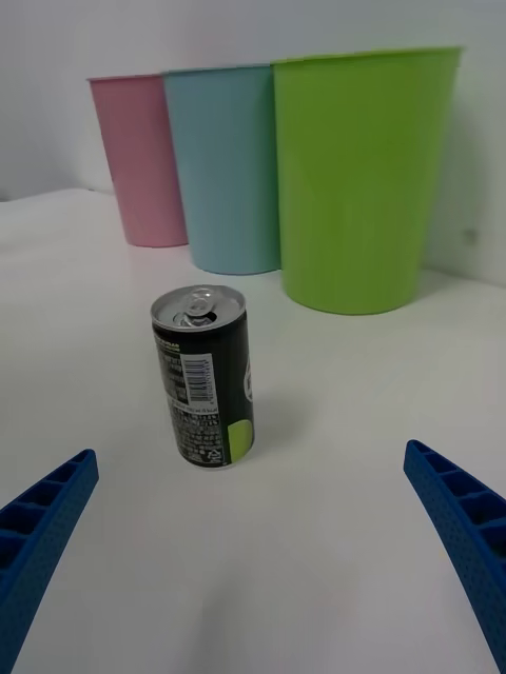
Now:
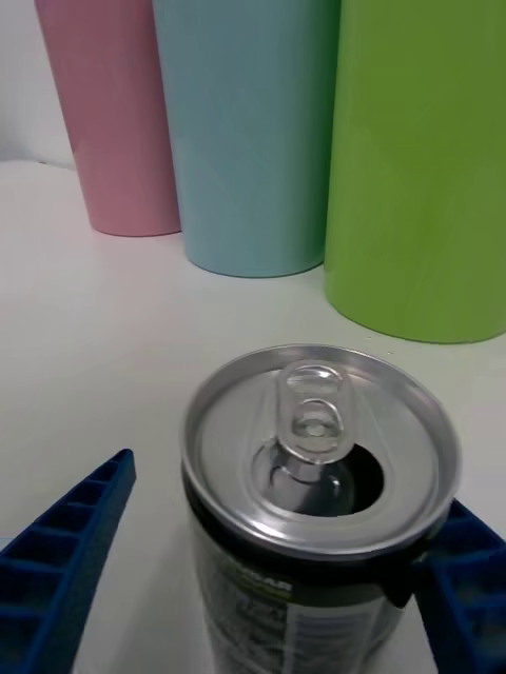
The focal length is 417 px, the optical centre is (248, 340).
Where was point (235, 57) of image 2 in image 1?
[215, 130]
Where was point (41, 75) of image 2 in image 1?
[92, 123]
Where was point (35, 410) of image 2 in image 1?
[85, 346]
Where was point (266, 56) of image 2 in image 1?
[234, 129]
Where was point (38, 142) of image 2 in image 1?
[87, 174]
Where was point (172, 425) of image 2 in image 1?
hidden
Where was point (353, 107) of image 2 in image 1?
[282, 164]
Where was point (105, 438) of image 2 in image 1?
[125, 360]
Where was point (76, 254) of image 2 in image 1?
[113, 259]
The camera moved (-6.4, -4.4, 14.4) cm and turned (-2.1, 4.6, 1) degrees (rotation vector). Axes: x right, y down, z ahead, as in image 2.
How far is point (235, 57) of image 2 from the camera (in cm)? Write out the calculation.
Same point in image 1: (215, 130)
Lens distortion: too large to triangulate
Depth by eye ≈ 27.4 cm
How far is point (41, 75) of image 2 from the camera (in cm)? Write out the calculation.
Same point in image 1: (92, 123)
Lens distortion: too large to triangulate
Depth by eye ≈ 67.9 cm
